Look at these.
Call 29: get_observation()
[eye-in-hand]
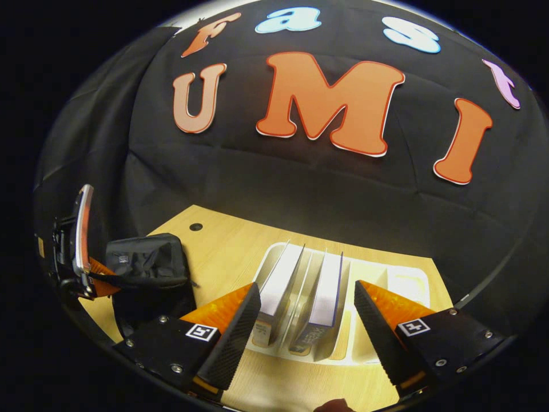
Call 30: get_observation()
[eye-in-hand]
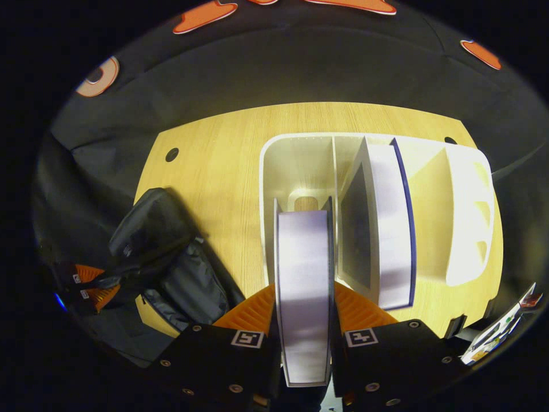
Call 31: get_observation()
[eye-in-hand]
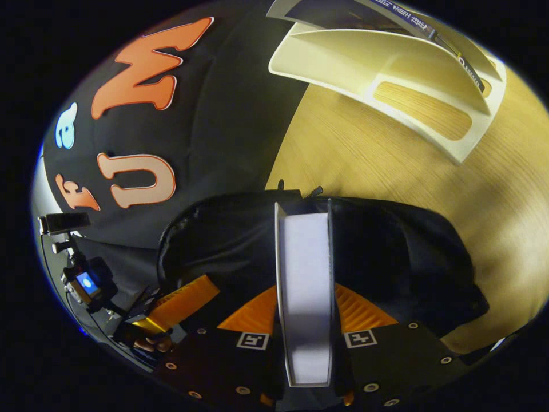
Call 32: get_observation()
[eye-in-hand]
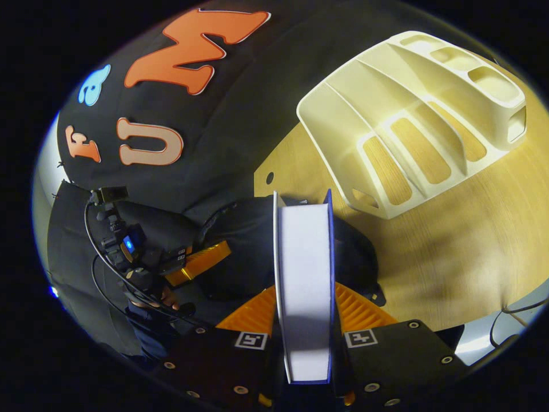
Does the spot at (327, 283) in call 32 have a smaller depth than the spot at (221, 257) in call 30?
yes
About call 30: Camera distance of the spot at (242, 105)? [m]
0.448m
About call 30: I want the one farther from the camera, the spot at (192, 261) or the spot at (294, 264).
the spot at (192, 261)
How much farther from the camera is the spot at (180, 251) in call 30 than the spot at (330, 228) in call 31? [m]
0.234m
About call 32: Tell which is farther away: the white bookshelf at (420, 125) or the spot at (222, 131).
the spot at (222, 131)
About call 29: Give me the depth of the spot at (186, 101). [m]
0.579m
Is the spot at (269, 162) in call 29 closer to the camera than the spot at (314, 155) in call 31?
no
